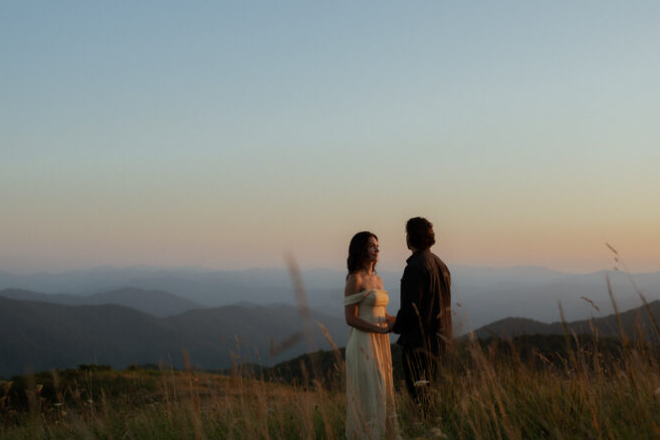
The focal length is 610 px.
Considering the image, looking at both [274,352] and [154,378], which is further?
[154,378]

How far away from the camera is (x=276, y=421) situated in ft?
18.5

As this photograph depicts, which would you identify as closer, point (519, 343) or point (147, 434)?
point (519, 343)

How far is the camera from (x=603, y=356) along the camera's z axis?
4.45m

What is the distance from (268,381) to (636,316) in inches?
129

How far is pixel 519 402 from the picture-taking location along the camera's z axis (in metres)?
4.16

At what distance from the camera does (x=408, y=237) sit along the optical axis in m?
6.49

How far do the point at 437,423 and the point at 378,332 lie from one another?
5.55 feet

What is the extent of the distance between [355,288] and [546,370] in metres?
2.13

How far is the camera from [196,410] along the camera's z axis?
4522 millimetres

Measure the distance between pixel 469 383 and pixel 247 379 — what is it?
1855mm

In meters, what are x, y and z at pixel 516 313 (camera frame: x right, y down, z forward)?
(1.59, 0.80, 5.27)

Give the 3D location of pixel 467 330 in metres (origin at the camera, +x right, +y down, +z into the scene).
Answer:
(0.81, 0.65, 3.62)

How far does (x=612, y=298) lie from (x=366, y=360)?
10.3 feet

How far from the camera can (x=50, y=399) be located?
2065 cm

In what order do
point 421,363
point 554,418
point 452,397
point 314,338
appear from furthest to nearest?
point 421,363, point 452,397, point 554,418, point 314,338

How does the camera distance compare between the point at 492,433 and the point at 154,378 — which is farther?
the point at 154,378

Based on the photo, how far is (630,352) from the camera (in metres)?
3.22

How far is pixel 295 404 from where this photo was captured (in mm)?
5190

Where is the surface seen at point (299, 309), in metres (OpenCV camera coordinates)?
(-0.15, 0.43, 2.92)

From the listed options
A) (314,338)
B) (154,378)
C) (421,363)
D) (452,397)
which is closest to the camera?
(314,338)

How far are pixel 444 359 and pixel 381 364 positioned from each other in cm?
67

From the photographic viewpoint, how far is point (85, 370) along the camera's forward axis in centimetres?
2592
